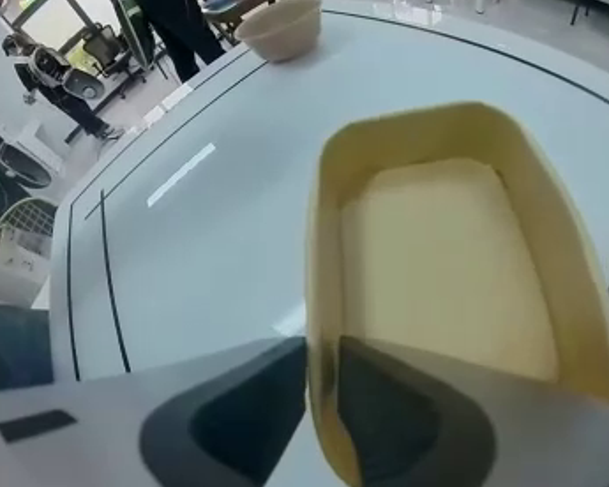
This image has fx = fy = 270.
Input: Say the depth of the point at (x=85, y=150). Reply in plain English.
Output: It's 265.5 cm away.
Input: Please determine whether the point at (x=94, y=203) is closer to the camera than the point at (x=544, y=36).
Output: Yes
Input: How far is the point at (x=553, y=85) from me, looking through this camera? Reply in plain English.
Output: The depth is 14.3 cm.
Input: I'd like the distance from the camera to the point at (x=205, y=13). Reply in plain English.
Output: Close to 116.0 cm.
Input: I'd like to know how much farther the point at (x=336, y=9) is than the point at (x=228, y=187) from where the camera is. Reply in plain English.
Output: I'd say 8.0 cm.
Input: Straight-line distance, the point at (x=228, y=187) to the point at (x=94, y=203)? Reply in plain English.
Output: That's roughly 23.8 cm.
